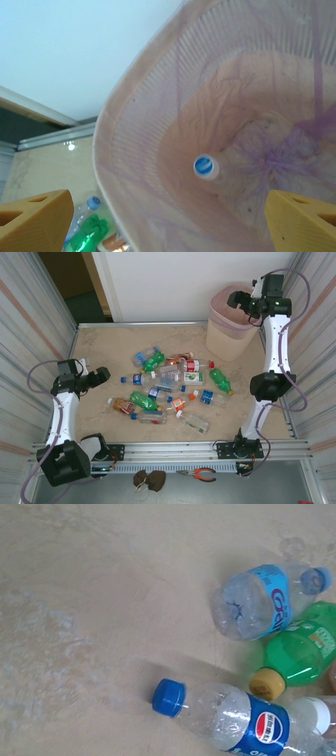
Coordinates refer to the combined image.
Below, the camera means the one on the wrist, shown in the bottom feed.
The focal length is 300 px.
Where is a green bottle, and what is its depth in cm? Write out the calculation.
Pixel: (301, 650)
Endpoints: (283, 630), (324, 671)
Apparent size = sqrt((324 - 283)**2 + (671 - 630)**2) = 58 px
Physical size ~ 5.7 cm
Distance = focal length * physical size / apparent size = 300 * 5.7 / 58 = 29.5 cm
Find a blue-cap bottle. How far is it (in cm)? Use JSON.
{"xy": [236, 724], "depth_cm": 24.3}
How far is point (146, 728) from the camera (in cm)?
26.3
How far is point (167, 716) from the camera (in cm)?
27.4
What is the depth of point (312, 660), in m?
0.29
